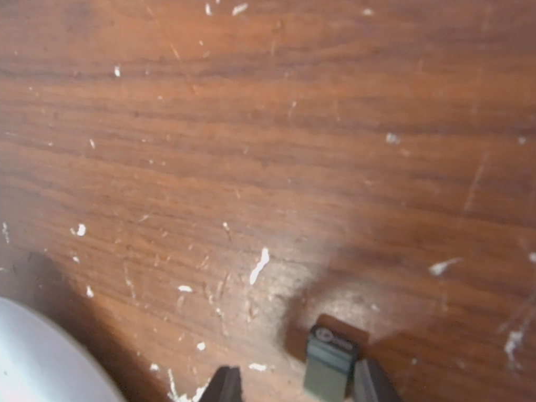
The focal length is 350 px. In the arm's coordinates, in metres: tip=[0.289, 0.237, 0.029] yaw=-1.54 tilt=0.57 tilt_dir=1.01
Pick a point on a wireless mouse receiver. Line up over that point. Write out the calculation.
Wireless mouse receiver: at (331, 364)
Spot straight below the gripper: (301, 362)
Error right in the image: about 0.010 m
Error up in the image: about 0.005 m
Image right, in the arm's axes = (cos(yaw), sin(yaw)) = (cos(-1.54), sin(-1.54)) = (0.031, -1.000)
Image up, in the arm's axes = (-sin(yaw), cos(yaw)) = (1.000, 0.031)
Move = error right * image right + error up * image up = 0.010 * (0.031, -1.000) + 0.005 * (1.000, 0.031) = (0.005, -0.010) m
Goal = tip + move = (0.289, 0.237) + (0.005, -0.010) = (0.294, 0.227) m
Length of the move = sqrt(0.005^2 + (-0.010)^2) = 0.011 m
Lined up before the move (within 0.02 m)? 0.011 < 0.02, so yes
